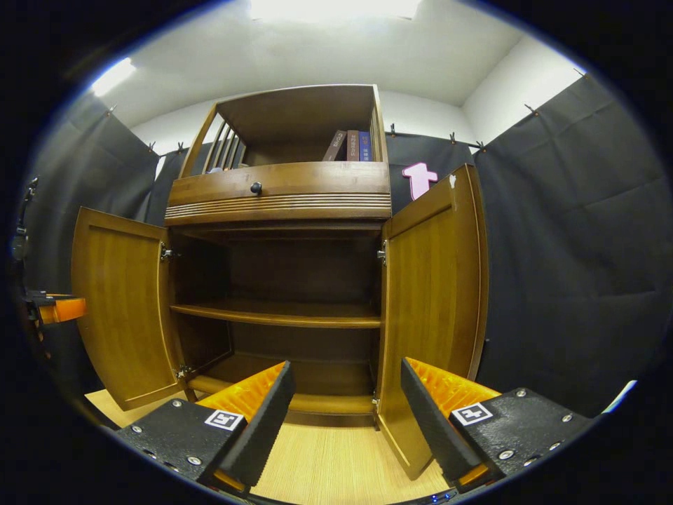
Input: How far off is the point at (177,230) from the point at (297,212), in cm?
Output: About 35.1 cm.
Input: Now find how far the point at (208,236) is from the point at (350,113). I need it in cm.
Output: About 72.0 cm.
Input: How far back from the lens is the point at (208,236), in cm?
Output: About 65.4 cm.
Input: Nearer to camera: the point at (350,113), or the point at (203,229)?
Output: The point at (203,229).
Input: camera to the point at (297,212) distance pls
I need it in cm.
Output: About 45.5 cm.
Input: Could you check if the point at (177,230) is closer to the camera than 28 cm?
Output: No.
Input: Quick one: how much further out is the point at (193,235) than the point at (254,224), in cm?
Output: About 11.1 cm.
